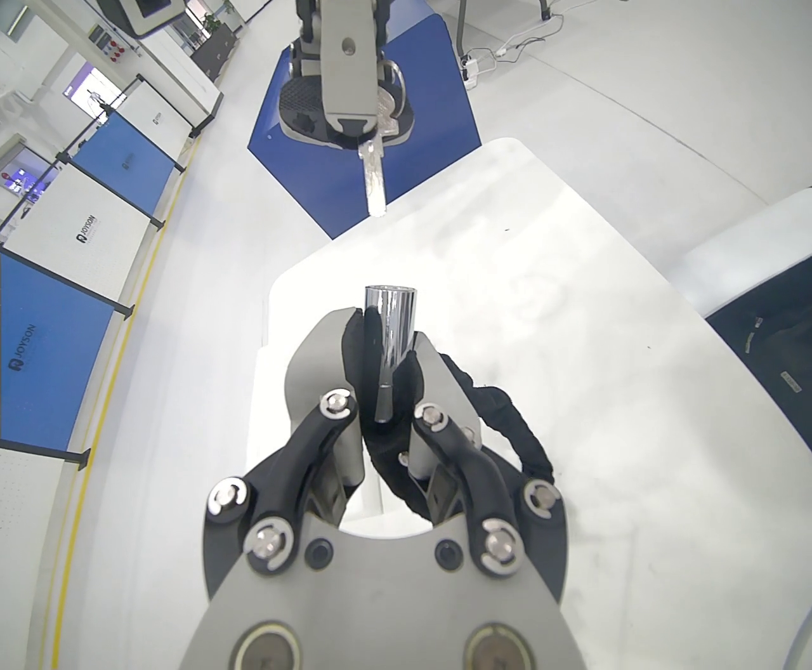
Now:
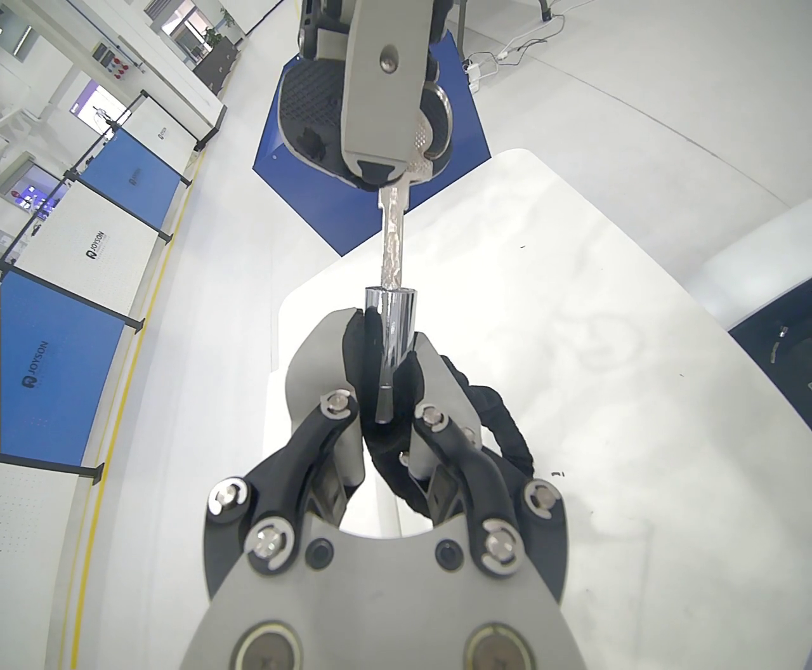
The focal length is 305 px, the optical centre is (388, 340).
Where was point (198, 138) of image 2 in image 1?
[193, 125]
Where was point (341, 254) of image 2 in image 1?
[332, 236]
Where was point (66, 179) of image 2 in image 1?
[57, 161]
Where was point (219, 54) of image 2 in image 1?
[217, 41]
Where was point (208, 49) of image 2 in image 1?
[206, 36]
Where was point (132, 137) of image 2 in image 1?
[127, 121]
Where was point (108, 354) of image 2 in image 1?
[96, 340]
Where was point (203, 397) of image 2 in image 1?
[193, 384]
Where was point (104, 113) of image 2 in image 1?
[98, 97]
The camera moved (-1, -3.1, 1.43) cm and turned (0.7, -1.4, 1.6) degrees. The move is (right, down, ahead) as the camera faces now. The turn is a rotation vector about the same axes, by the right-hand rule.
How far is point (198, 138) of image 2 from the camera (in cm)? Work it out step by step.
Same point in image 1: (193, 125)
Lens distortion: too large to triangulate
Depth ≈ 538.1 cm
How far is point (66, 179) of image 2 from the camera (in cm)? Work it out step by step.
Same point in image 1: (57, 161)
Lens distortion: too large to triangulate
Depth ≈ 304.7 cm
